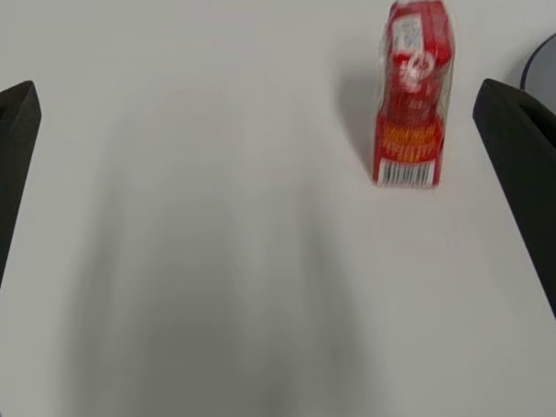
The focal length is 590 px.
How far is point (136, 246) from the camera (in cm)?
30.1
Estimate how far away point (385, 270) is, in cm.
27.7
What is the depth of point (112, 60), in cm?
42.7
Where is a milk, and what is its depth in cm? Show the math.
Pixel: (414, 95)
Opposite edges: (383, 89), (449, 96)
Size in the image = √((449 − 383)² + (96 − 89)²) = 66 px
Actual size ≈ 3.1 cm
Depth = focal length × actual size ÷ size in the image = 590 × 3.1 ÷ 66 = 27.7 cm
